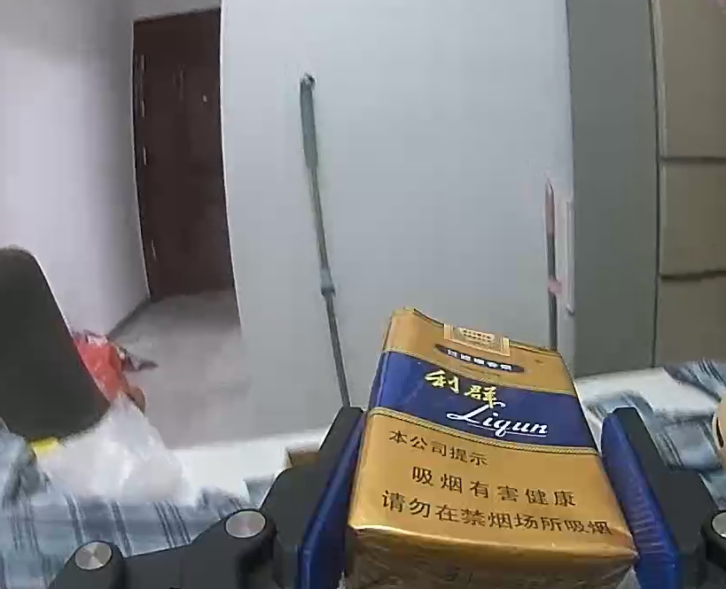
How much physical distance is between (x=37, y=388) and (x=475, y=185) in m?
1.16

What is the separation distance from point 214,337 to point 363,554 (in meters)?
3.30

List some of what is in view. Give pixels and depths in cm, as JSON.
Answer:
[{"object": "mop handle", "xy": [308, 123], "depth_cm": 134.9}, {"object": "soft cigarette pack", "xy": [485, 465], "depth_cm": 9.9}, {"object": "tall gold fridge", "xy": [720, 106], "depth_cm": 90.5}]

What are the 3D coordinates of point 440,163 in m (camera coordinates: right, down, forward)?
(0.198, -0.347, 1.404)

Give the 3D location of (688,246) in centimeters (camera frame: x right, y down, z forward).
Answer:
(66.7, -9.9, 98.1)

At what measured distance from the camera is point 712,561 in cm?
6.6

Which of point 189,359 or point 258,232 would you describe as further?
point 189,359

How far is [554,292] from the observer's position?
1.17 m

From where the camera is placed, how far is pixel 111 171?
134.59 inches

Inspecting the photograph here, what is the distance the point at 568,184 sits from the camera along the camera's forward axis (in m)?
1.43

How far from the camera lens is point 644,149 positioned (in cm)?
101.1

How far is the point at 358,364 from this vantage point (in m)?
1.51

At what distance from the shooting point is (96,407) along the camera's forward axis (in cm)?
96.6

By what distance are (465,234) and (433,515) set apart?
4.604 feet

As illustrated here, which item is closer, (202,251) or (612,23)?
(612,23)

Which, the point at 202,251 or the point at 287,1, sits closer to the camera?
the point at 287,1

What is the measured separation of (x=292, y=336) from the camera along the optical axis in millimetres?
1489

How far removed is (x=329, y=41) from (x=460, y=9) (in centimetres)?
36.2
